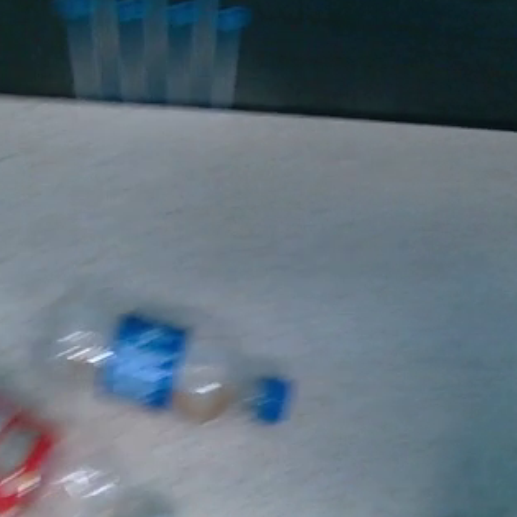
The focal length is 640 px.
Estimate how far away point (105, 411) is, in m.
0.413
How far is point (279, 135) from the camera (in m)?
0.549
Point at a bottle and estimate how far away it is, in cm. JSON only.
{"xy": [160, 360], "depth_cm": 37.8}
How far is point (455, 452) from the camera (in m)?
0.448
